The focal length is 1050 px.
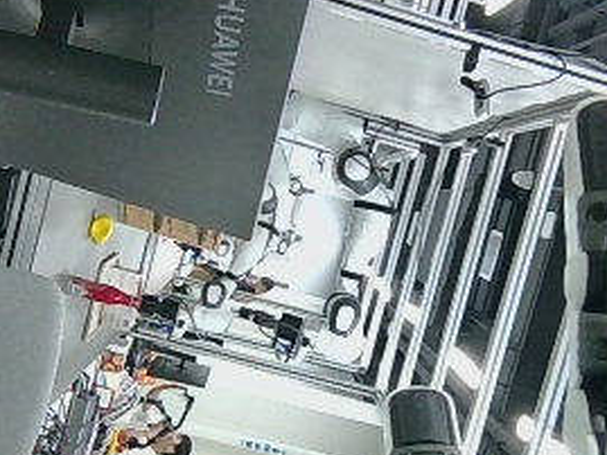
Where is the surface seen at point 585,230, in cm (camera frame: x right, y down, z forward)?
(4.9, 0.1, 18.0)

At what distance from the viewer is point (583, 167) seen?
18.7 centimetres

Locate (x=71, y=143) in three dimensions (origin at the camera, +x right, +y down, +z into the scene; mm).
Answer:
(-201, -72, 931)

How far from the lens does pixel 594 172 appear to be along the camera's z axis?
18.4 cm

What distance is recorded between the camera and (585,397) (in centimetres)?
17.6

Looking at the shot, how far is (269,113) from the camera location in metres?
0.81

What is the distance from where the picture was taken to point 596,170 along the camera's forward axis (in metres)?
0.18

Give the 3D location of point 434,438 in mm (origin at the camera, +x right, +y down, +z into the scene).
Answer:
(30, 48, 232)

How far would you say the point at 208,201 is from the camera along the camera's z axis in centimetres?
95.8

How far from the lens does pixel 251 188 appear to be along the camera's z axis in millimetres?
918

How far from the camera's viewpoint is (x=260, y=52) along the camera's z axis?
75.1 cm

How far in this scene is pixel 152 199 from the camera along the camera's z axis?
985 millimetres
